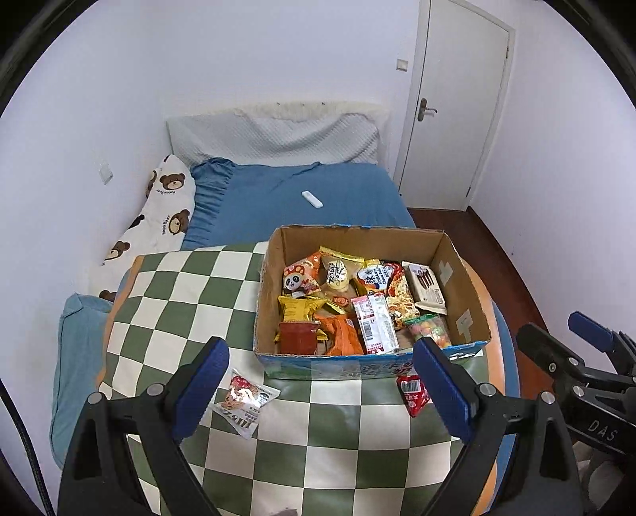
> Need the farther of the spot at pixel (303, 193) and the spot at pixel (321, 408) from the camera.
The spot at pixel (303, 193).
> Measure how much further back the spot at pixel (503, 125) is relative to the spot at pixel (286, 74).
0.19 m.
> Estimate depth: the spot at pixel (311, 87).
1.28 m.
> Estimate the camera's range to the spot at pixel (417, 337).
0.38 m.
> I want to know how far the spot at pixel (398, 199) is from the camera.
1.35 m.
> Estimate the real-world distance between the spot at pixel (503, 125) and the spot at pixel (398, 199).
1.42 m.
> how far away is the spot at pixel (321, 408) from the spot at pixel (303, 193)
1.18 m.
